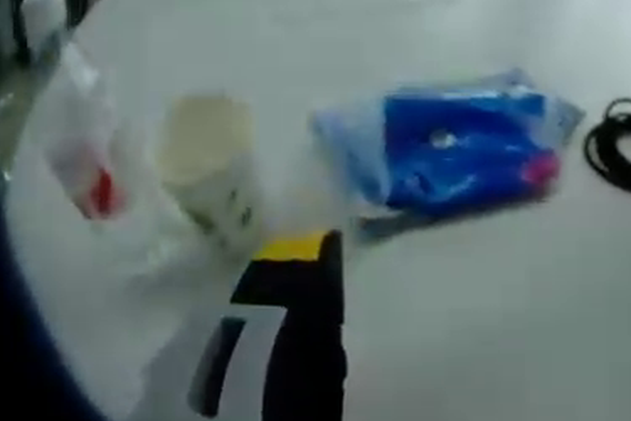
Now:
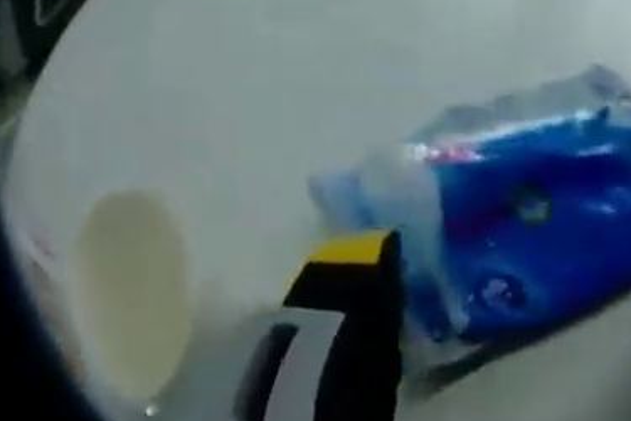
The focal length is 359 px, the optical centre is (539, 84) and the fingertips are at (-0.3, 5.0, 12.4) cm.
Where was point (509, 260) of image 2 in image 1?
[424, 165]
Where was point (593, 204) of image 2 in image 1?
[484, 141]
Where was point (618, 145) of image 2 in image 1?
[506, 108]
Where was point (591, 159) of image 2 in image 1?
[486, 113]
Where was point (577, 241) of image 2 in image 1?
[471, 161]
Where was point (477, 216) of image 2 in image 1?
[407, 139]
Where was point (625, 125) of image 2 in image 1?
[514, 97]
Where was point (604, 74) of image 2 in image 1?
[519, 73]
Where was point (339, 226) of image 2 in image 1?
[326, 147]
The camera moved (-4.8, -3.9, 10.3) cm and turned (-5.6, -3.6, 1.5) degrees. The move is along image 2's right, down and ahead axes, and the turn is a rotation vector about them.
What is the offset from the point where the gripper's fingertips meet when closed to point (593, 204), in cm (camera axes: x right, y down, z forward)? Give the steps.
Match in image 1: (484, 141)
Lens distortion: small
Corrected for the turn = (484, 141) rotated by (5.6, 3.6, -1.5) degrees = (508, 106)
Disparity in y = 106 - 204 = -98 px
Pixels from centre = 106 - 84 = 22 px
Depth = (focal length * move down - pixels from centre * move ahead) / disparity = (359 * (-3.9) - 22 * 10.3) / (-98) = (-1400.1 - 226.6) / (-98) = -1626.7 / (-98) = 16.6 cm
Right of the camera: about 2.6 cm
Down from the camera: about 5.8 cm
From the fingertips = (right, down, depth) - fingertips = (2.6, 5.8, 16.6) - (-0.3, 5.0, 12.4) = (2.9, 0.8, 4.2) cm
Is that point where the fingertips would close? no
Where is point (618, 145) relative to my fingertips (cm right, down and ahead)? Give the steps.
Match in image 1: (506, 108)
Lens distortion: small
Corrected for the turn = (506, 108) rotated by (5.6, 3.6, -1.5) degrees = (529, 73)
Disparity in x = 529 - 618 = -89 px
Pixels from centre = 529 - 539 = -10 px
Depth = (focal length * move right - pixels from centre * move ahead) / disparity = (359 * (-4.8) - (-10) * 10.3) / (-89) = (-1723.2 - (-103)) / (-89) = -1620.2 / (-89) = 18.2 cm
Right of the camera = (x - centre x) * depth / focal length = (618 - 539) * 18.2 / 359 = 4.0 cm
Down from the camera = (y - centre y) * depth / focal length = (145 - 84) * 18.2 / 359 = 3.1 cm
From the fingertips = (right, down, depth) - fingertips = (4.0, 3.1, 18.2) - (-0.3, 5.0, 12.4) = (4.3, -1.9, 5.8) cm
Is that point where the fingertips would close? no
